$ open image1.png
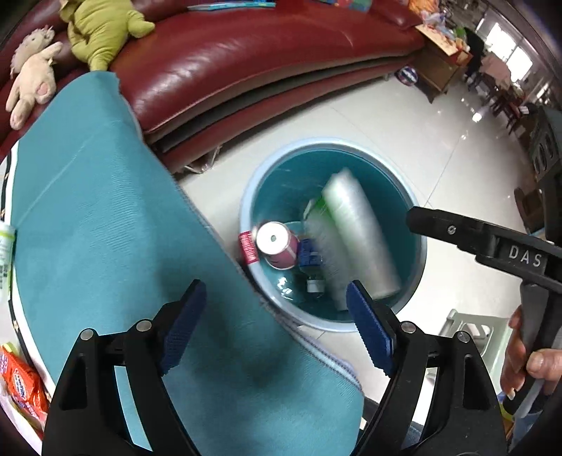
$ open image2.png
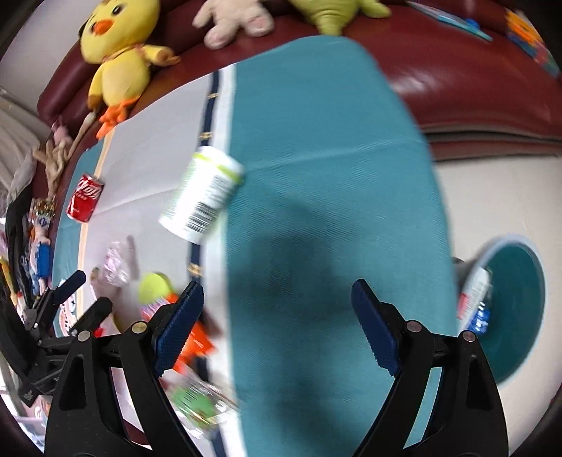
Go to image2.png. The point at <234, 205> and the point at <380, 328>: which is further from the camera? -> the point at <234, 205>
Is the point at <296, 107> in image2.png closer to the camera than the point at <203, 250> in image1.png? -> no
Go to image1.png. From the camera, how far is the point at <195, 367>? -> 10.8 cm
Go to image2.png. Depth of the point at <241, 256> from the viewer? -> 20.5 cm
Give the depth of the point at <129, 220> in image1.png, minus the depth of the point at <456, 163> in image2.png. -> -45.8 cm
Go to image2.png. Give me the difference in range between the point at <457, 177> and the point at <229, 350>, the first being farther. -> 39.2 cm
